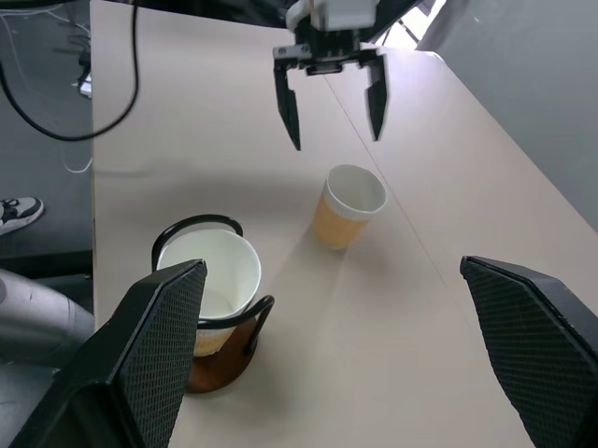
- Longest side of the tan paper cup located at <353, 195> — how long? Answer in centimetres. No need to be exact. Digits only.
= 10
